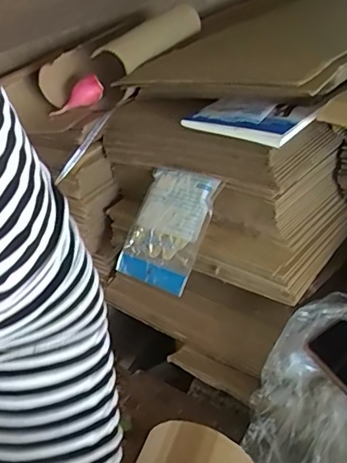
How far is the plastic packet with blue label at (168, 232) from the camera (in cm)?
75.7
